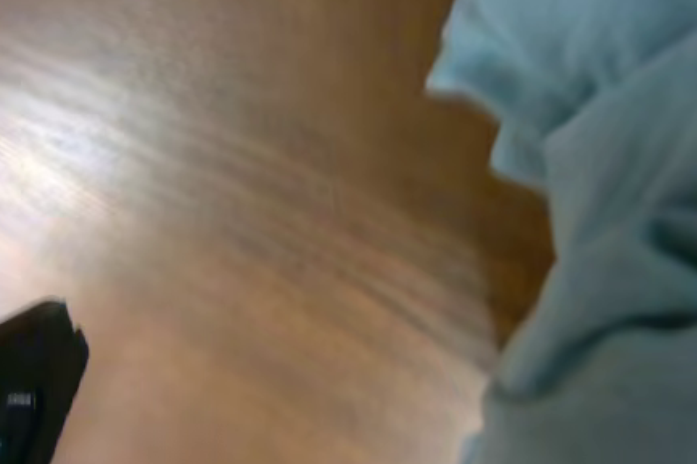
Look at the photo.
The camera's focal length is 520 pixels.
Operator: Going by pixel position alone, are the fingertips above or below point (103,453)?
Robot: Above
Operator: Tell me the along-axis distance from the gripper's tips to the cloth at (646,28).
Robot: 4.8 cm
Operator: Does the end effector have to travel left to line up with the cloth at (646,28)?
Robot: No
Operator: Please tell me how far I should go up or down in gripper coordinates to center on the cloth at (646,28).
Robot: 5.7 cm up
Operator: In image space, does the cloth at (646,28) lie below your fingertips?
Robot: No
